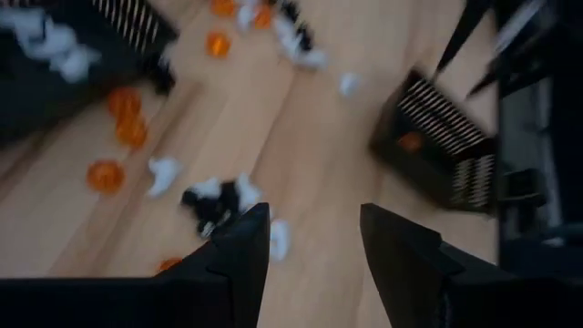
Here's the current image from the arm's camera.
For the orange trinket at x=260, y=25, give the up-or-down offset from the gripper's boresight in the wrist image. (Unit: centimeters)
9.0 cm up

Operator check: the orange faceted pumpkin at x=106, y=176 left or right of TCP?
left

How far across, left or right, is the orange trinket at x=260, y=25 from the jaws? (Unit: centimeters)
4.8 cm to the left

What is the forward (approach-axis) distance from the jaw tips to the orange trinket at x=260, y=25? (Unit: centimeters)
25.5 cm

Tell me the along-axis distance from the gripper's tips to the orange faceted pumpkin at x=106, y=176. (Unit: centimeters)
9.5 cm

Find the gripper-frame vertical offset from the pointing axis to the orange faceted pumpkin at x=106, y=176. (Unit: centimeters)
2.1 cm down

